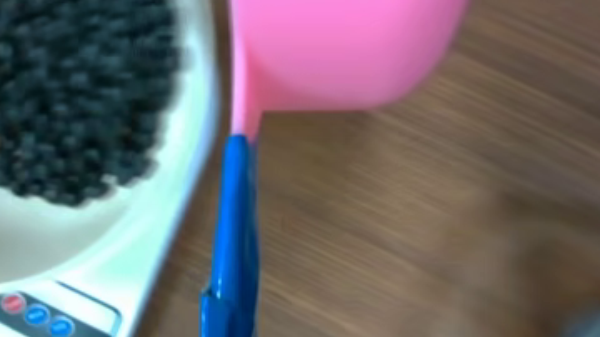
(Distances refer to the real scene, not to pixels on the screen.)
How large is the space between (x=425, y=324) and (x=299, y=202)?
89mm

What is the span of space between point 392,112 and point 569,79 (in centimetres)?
8.1

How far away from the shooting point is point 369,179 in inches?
10.80

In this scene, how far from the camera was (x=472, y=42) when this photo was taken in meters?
0.27

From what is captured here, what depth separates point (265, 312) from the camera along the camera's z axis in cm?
28.0

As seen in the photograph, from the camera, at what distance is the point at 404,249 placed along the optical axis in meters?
0.28

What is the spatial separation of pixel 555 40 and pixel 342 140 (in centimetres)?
10.7

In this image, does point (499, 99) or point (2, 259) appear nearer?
point (2, 259)

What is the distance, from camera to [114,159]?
0.23 metres

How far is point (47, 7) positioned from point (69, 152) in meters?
0.06

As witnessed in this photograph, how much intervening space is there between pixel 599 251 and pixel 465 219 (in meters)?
0.06

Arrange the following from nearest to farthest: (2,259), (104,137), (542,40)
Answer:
(2,259) < (104,137) < (542,40)

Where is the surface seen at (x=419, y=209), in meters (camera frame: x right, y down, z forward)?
(0.058, 0.021, 0.275)

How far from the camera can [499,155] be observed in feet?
0.89

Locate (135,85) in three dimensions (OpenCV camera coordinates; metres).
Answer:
(-0.068, -0.034, 0.219)

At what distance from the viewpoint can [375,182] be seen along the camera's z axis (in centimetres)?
27.4

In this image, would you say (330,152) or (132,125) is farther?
(330,152)

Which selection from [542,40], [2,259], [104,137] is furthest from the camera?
[542,40]

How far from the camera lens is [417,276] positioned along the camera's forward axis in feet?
0.91

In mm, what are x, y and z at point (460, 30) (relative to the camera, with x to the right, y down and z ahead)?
(74, -64, 269)

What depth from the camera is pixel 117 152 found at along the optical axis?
8.86 inches

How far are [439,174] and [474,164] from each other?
17 millimetres

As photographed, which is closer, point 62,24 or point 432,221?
point 62,24
